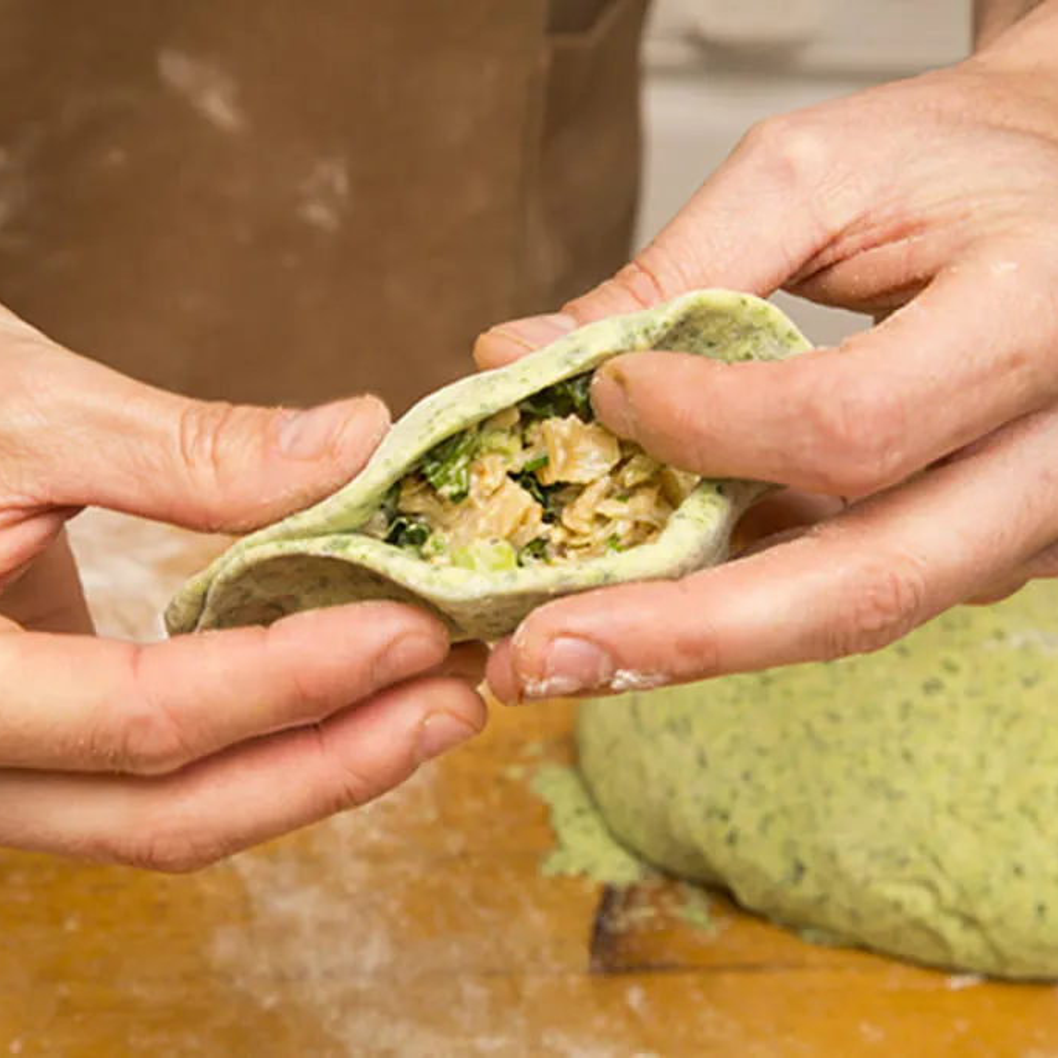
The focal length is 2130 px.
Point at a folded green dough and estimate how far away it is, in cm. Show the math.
Location: (502, 490)
Edge pixels: (169, 634), (807, 347)
Apparent span = sqrt((807 - 169)^2 + (634 - 347)^2) = 700 px
True span: about 12.0 cm
Depth = focal length * true span / apparent span = 2130 * 12.0 / 700 = 36.5 cm
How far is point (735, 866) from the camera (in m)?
0.514
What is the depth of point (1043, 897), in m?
0.497
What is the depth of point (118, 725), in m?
0.360
